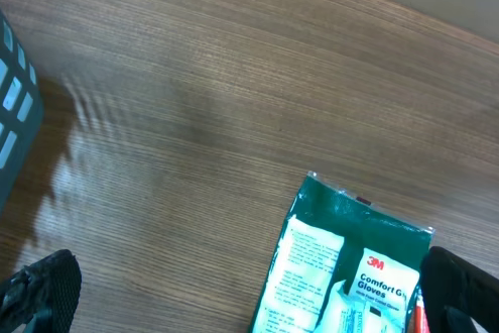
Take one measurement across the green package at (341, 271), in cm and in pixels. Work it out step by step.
Real size ≈ 13.3 cm
Endpoints: (275, 250), (415, 295)
Apparent size = √((415 − 275)² + (295 − 250)²) = 147 px
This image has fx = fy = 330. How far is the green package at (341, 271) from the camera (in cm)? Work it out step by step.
Distance = focal length × real size / apparent size = 330 × 13.3 / 147 = 29.9 cm
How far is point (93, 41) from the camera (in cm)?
32.2
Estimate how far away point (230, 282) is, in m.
0.281
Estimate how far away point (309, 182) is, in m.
0.311
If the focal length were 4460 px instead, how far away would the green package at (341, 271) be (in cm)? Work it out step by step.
Distance = focal length × real size / apparent size = 4460 × 13.3 / 147 = 403.5 cm
